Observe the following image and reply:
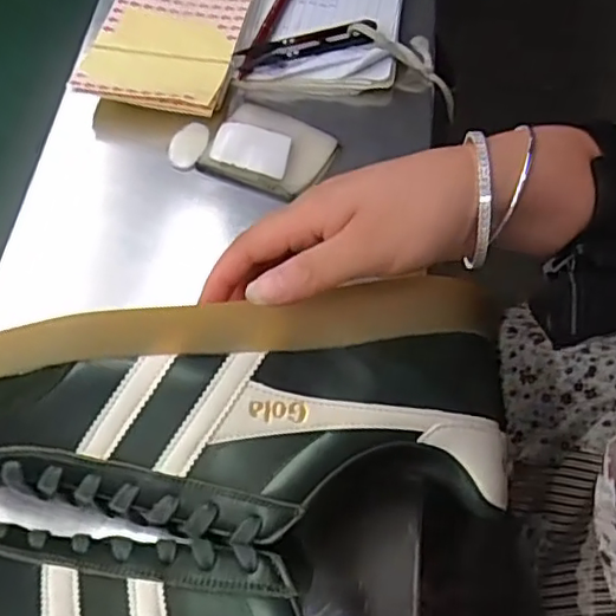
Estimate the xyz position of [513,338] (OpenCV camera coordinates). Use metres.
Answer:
(0.155, 0.023, 0.537)

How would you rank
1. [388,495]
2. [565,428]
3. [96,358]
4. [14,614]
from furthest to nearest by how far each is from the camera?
[565,428] → [388,495] → [96,358] → [14,614]

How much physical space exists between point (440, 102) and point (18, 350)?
0.35 m

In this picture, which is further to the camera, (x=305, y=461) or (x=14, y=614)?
(x=305, y=461)

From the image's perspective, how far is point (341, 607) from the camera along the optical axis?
368 mm

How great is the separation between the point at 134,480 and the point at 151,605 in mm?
53

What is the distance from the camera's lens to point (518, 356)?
0.53 m

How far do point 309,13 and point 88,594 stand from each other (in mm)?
421

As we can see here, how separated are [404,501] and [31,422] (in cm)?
21.2

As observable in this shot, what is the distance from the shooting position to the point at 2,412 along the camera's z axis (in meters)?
0.31

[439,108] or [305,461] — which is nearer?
[305,461]

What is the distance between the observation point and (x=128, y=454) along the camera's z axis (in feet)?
1.04

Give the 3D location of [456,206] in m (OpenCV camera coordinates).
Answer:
(0.062, -0.042, 0.293)

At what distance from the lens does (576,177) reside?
0.32 metres

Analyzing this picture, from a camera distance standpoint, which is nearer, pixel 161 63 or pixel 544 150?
pixel 544 150

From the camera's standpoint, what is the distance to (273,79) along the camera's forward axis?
49.6 centimetres

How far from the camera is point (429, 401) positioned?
31.9cm

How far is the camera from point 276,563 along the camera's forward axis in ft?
0.99

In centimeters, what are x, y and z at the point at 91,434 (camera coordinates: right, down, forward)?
(-9.3, 5.4, 31.7)

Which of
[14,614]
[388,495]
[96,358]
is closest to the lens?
[14,614]

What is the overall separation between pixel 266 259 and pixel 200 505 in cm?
11.0

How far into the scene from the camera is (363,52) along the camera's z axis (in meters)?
0.49

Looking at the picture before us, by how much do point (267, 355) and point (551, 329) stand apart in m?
0.13
